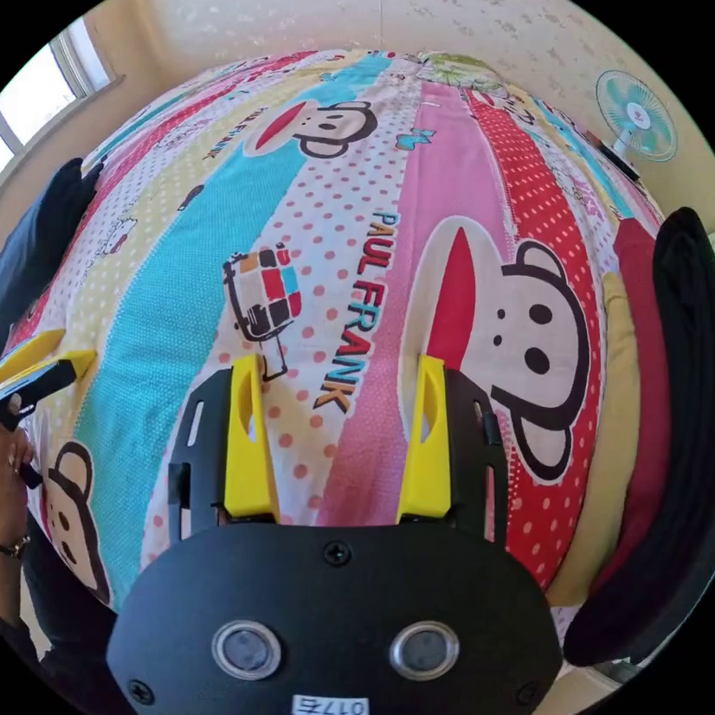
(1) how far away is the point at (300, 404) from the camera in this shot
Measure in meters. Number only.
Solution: 0.194
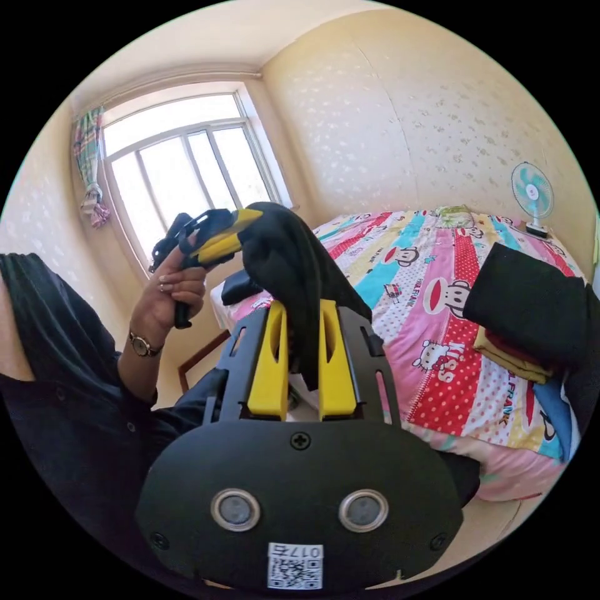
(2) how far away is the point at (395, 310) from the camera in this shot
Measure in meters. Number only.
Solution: 0.658
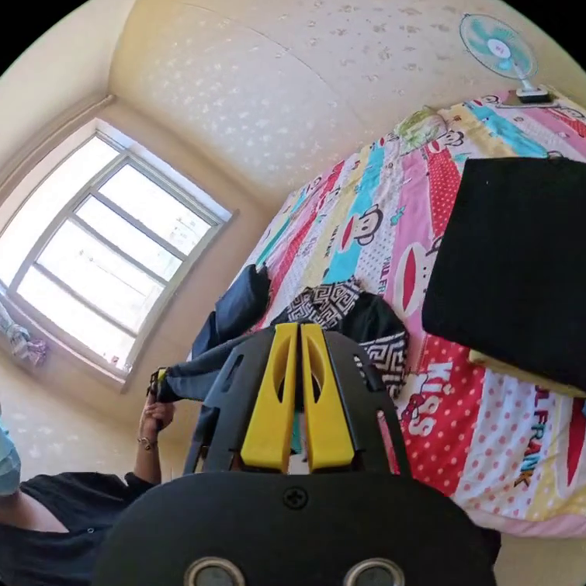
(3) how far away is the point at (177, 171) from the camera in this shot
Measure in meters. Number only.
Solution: 2.382
